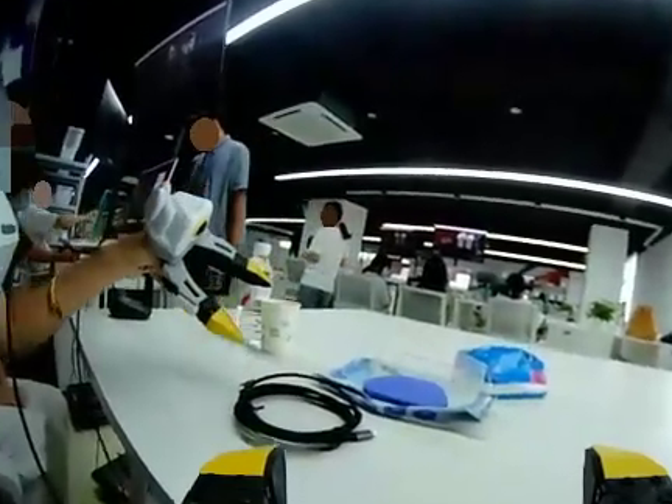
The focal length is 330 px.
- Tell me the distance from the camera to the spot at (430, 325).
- 1227 millimetres
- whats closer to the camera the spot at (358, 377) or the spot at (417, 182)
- the spot at (358, 377)
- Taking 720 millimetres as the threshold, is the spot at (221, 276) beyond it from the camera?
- no
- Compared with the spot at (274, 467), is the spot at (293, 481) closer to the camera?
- no
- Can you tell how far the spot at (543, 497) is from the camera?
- 162 millimetres
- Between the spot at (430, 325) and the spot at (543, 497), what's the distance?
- 1091 millimetres
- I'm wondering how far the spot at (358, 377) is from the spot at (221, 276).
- 235 millimetres
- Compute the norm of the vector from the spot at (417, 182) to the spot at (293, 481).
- 4880 millimetres
